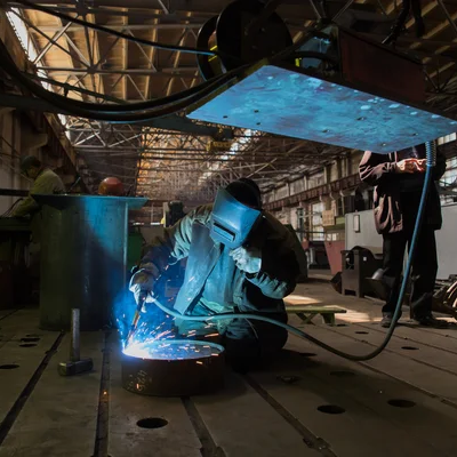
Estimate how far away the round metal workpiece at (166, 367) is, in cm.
154.3
